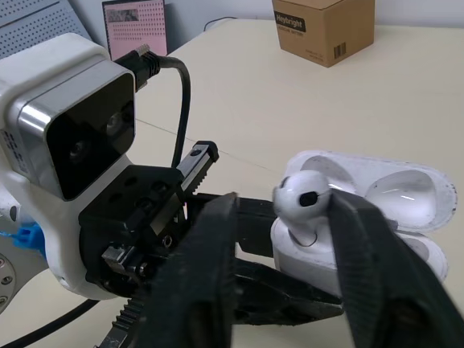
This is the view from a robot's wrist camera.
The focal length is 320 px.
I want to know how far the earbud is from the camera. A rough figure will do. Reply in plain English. Around 9 cm.
